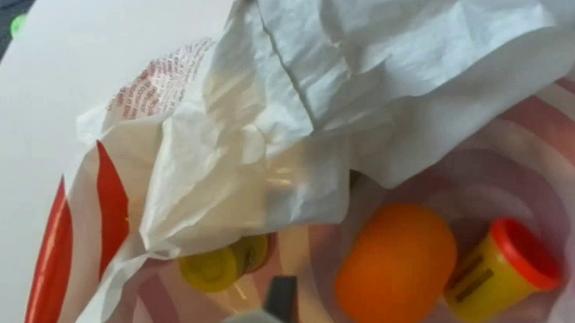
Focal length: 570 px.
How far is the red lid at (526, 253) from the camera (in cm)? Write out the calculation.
Physical size ≈ 4.6 cm
Edges: (495, 220), (556, 286)
Size in the image = √((556 − 495)² + (286 − 220)²) = 90 px
Distance = focal length × physical size / size in the image = 570 × 4.6 / 90 = 29.1 cm
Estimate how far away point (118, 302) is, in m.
0.280
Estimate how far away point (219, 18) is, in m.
0.353
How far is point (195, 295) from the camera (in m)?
0.383
